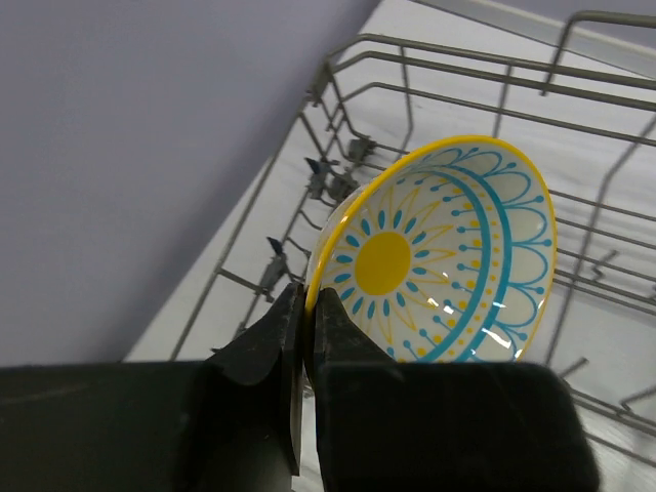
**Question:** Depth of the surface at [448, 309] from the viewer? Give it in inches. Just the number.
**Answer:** 7.6

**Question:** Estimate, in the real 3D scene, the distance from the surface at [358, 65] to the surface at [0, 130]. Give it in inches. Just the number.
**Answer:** 15.2

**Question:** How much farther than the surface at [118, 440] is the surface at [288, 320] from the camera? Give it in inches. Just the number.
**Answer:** 3.0

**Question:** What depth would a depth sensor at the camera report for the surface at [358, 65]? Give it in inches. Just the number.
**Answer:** 20.2

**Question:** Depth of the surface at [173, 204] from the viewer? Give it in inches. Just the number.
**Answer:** 17.9

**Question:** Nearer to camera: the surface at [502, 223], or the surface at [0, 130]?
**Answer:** surface at [502, 223]

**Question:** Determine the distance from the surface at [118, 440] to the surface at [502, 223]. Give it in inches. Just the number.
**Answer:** 7.0

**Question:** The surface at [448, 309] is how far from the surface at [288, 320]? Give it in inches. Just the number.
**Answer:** 4.4

